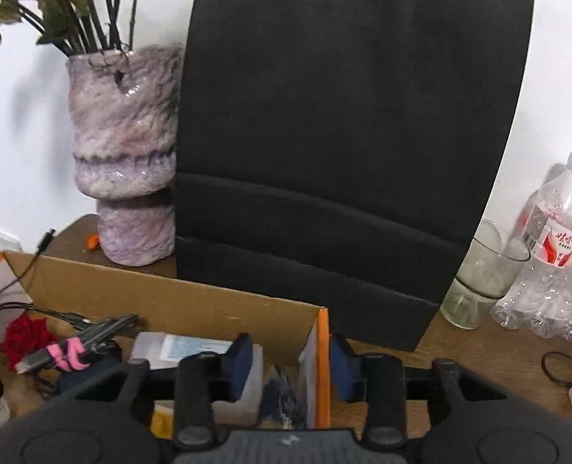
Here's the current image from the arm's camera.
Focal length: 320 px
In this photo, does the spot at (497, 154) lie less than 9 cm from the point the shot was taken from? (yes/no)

No.

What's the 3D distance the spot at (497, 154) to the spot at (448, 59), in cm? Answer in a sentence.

A straight line from the spot at (497, 154) to the spot at (448, 59) would be 7.2 cm long.

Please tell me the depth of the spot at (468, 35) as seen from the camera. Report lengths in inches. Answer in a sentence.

Relative to the camera, the spot at (468, 35) sits at a depth of 6.3 in.

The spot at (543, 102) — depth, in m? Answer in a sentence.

The spot at (543, 102) has a depth from the camera of 0.239 m.

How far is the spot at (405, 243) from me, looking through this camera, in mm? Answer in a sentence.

The estimated depth of the spot at (405, 243) from the camera is 242 mm.

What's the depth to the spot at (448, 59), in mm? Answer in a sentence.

From the viewpoint of this photo, the spot at (448, 59) is 174 mm away.

